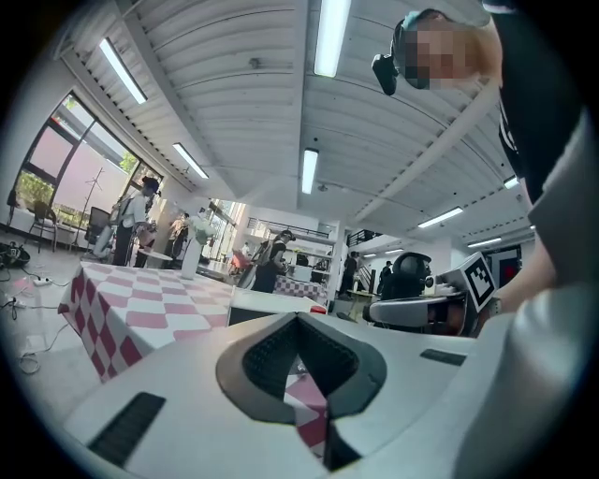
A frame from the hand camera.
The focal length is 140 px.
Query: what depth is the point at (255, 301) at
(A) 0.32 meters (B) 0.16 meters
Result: (A) 0.32 meters
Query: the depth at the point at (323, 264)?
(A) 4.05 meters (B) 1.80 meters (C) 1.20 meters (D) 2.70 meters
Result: (A) 4.05 meters
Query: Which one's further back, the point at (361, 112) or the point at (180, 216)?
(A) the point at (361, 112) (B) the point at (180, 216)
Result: (B) the point at (180, 216)
